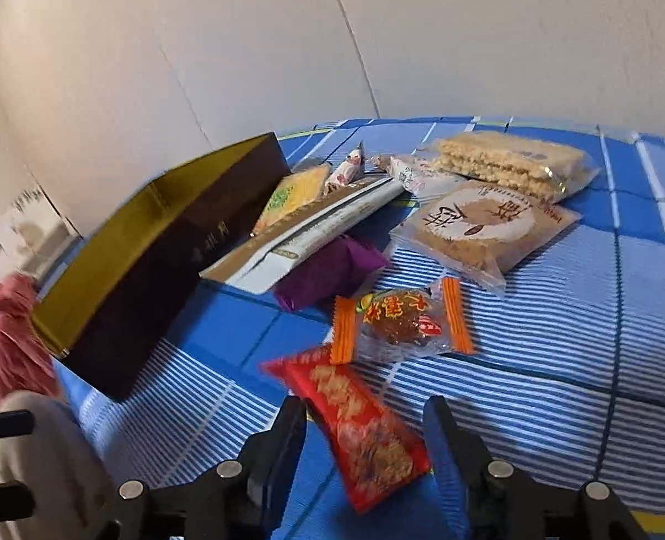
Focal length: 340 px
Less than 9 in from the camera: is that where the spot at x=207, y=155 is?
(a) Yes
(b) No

(b) No

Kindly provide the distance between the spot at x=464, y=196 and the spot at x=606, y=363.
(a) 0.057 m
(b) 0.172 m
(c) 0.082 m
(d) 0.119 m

(d) 0.119 m

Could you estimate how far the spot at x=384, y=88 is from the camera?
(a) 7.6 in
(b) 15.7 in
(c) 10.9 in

(b) 15.7 in

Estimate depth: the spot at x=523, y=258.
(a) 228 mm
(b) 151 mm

(b) 151 mm

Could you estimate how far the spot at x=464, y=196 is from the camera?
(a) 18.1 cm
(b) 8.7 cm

(a) 18.1 cm

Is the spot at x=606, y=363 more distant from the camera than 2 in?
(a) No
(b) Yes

(b) Yes

